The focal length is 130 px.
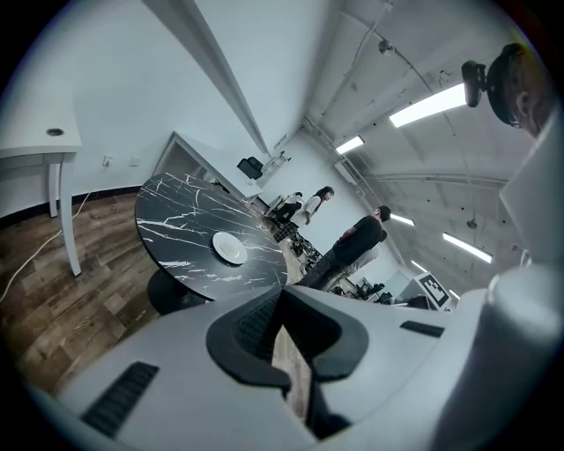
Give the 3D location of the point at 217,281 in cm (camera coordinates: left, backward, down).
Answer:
(18.6, -34.3, 16.4)

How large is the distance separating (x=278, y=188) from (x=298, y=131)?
7.748ft

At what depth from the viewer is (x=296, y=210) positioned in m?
3.284

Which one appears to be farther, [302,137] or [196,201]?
[302,137]

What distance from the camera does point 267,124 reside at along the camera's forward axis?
2.281 meters

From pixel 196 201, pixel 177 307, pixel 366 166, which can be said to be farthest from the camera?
pixel 366 166

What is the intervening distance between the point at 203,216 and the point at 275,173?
4.635 m

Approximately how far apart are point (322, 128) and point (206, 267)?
4.809 metres

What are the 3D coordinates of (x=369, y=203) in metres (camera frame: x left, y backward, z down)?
(-3.614, -4.867, -0.886)

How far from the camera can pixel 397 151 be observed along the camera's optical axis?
7.632 ft

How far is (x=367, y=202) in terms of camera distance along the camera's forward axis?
4.859 metres

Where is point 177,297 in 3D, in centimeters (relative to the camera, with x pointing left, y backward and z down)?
(72.5, -71.6, 50.8)

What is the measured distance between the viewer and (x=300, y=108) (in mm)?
2775

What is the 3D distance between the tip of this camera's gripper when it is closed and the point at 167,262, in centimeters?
32.8

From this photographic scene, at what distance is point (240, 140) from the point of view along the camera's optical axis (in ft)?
7.178

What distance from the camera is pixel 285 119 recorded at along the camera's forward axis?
2.696m

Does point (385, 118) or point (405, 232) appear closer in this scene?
point (385, 118)

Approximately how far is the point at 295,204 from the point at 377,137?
2664 mm

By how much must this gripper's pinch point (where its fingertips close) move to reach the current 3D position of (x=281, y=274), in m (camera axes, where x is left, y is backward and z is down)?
(0.010, -0.541, 0.201)

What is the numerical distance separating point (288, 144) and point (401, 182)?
3.971 meters

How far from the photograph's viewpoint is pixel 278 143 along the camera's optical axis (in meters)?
3.866

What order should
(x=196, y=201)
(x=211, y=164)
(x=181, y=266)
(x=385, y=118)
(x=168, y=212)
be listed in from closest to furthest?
1. (x=181, y=266)
2. (x=168, y=212)
3. (x=196, y=201)
4. (x=211, y=164)
5. (x=385, y=118)

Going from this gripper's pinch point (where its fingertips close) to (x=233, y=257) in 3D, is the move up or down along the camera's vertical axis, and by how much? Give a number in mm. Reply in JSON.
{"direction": "down", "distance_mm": 71}

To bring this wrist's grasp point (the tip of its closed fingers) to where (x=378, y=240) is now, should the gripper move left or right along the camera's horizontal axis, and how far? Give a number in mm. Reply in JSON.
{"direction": "right", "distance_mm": 1333}

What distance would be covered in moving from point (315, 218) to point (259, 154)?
3043mm

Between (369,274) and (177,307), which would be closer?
(177,307)

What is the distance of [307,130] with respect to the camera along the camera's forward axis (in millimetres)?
4342
